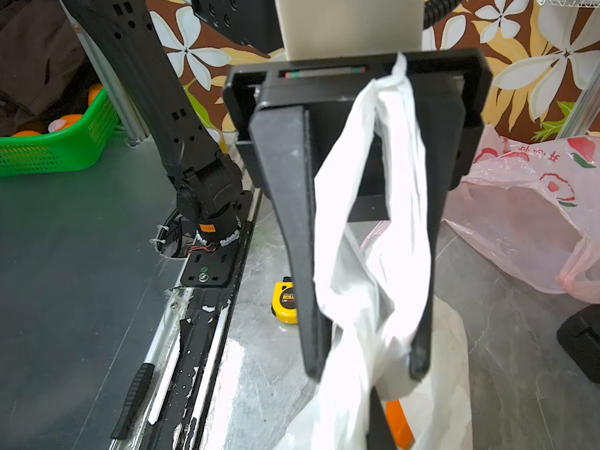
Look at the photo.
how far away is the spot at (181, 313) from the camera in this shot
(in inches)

It's 19.0 in away.

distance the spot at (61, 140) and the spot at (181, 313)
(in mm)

Close to 401 mm.

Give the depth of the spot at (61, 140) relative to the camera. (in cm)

Its depth is about 64.3 cm.

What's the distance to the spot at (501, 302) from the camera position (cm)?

That's 42.8 cm.

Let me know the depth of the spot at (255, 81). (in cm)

About 12.7 cm from the camera.

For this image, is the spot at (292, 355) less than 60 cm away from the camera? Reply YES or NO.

YES

